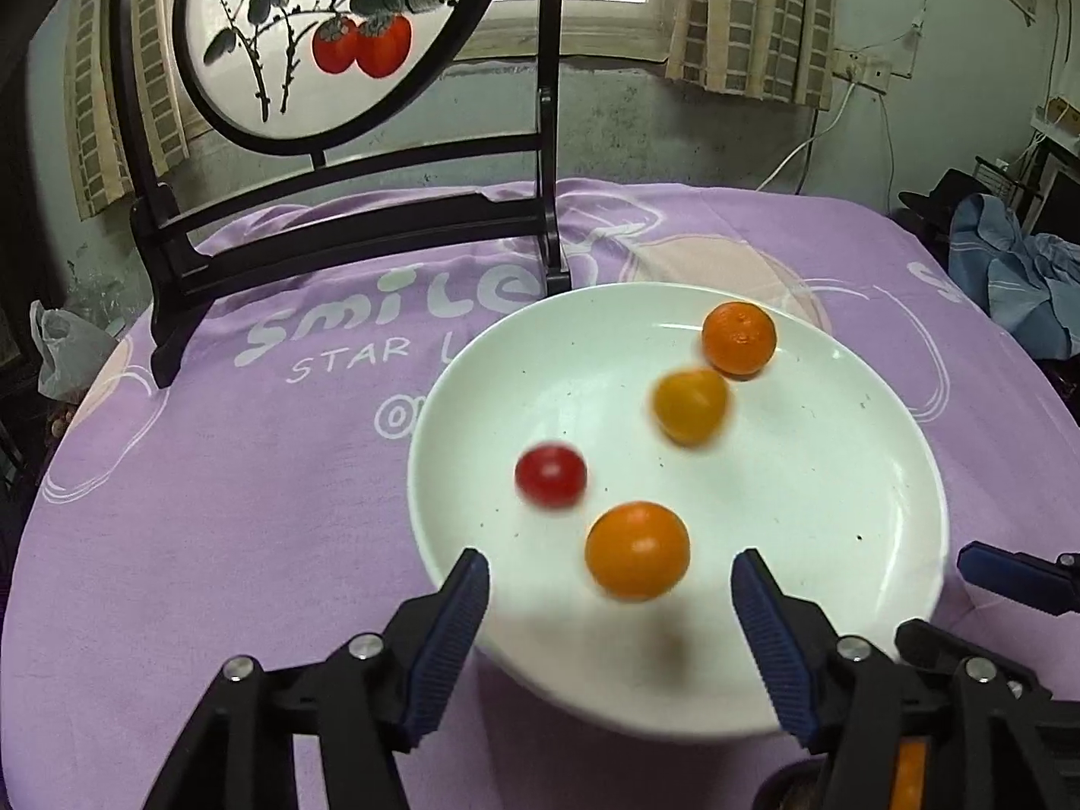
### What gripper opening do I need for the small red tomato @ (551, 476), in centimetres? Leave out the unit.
3.0

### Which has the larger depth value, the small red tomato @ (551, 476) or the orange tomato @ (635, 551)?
small red tomato

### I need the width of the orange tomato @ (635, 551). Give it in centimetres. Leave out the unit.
3.7

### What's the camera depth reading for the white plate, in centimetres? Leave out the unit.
22.7

